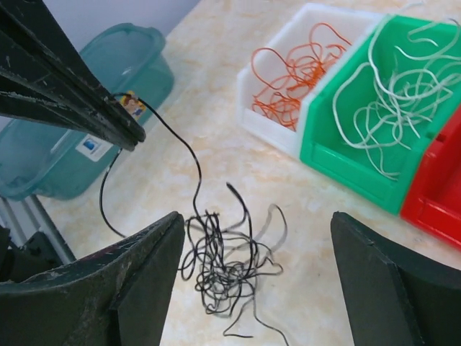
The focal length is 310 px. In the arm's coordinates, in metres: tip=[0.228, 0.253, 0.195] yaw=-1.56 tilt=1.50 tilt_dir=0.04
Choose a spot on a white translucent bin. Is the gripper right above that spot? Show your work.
White translucent bin: at (353, 23)
Spot straight below the gripper: (337, 304)
Error right in the image: about 0.077 m
Error up in the image: about 0.290 m
Image right, in the arm's axes = (cos(yaw), sin(yaw)) = (cos(-1.56), sin(-1.56)) = (0.011, -1.000)
Image up, in the arm's axes = (-sin(yaw), cos(yaw)) = (1.000, 0.011)
Move = error right * image right + error up * image up = 0.077 * (0.011, -1.000) + 0.290 * (1.000, 0.011) = (0.291, -0.074) m
New position = tip + move = (0.228, 0.253) + (0.291, -0.074) = (0.519, 0.179) m
Length of the move = sqrt(0.291^2 + (-0.074)^2) = 0.300 m
Lined up (within 0.02 m)? 0.300 >= 0.02, so no
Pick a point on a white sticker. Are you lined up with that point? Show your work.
White sticker: at (92, 147)
Spot straight below the gripper: (337, 304)
Error right in the image: about -0.343 m
Error up in the image: about 0.256 m
Image right, in the arm's axes = (cos(yaw), sin(yaw)) = (cos(-1.56), sin(-1.56)) = (0.011, -1.000)
Image up, in the arm's axes = (-sin(yaw), cos(yaw)) = (1.000, 0.011)
Move = error right * image right + error up * image up = -0.343 * (0.011, -1.000) + 0.256 * (1.000, 0.011) = (0.252, 0.346) m
New position = tip + move = (0.228, 0.253) + (0.252, 0.346) = (0.480, 0.599) m
Length of the move = sqrt(0.252^2 + 0.346^2) = 0.428 m
Lined up (within 0.02 m)? 0.428 >= 0.02, so no
